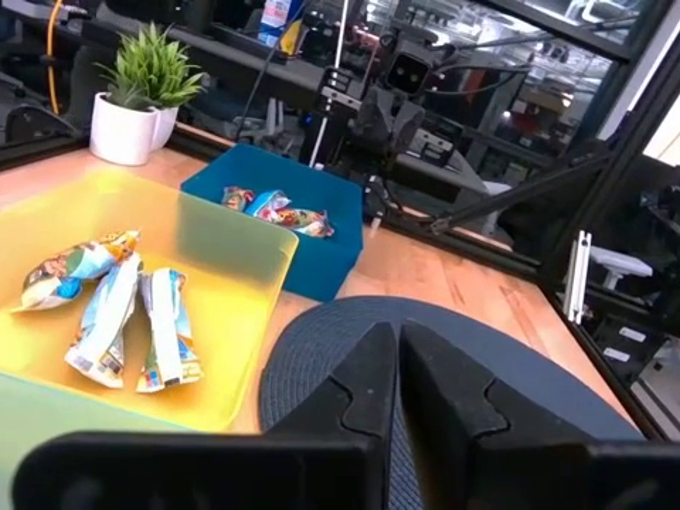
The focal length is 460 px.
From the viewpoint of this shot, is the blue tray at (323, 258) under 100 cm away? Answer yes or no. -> Yes
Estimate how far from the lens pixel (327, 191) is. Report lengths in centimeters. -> 66.4 cm
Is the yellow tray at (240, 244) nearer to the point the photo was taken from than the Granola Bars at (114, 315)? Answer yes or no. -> No
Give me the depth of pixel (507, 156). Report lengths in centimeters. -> 360.2 cm
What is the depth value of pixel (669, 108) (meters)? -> 0.652 m
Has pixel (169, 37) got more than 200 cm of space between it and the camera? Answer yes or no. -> No
